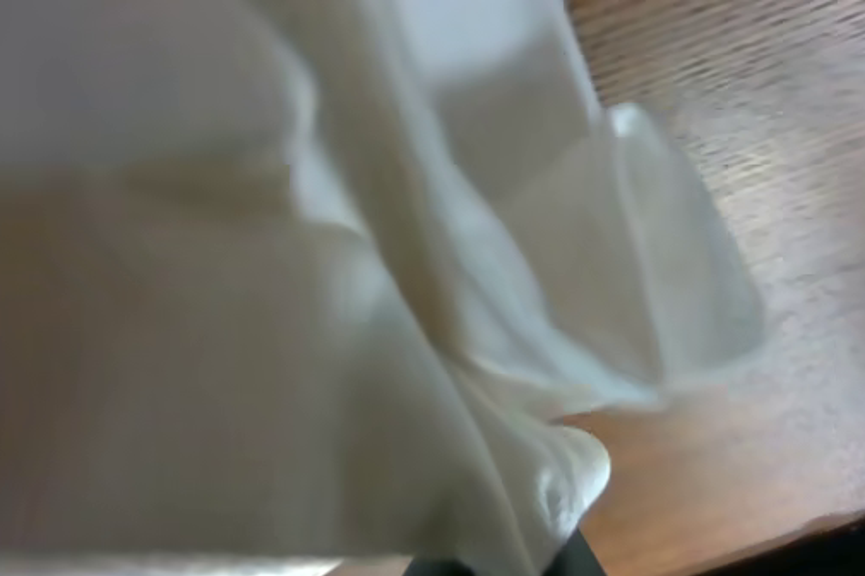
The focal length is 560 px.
How much further along its pointing direction must the tool tip go to reach the level of the white cloth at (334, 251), in millimeters? Tell me briefly.
=> Looks like 33mm.
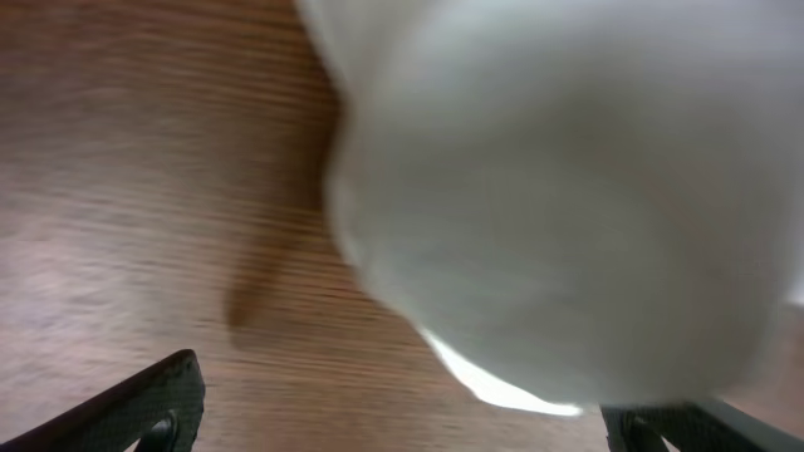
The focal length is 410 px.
How much further along its pointing direction must the tool tip go to reach the level of the white fabric at (562, 187), in millimeters? Tell me briefly.
=> Looks like 14mm.
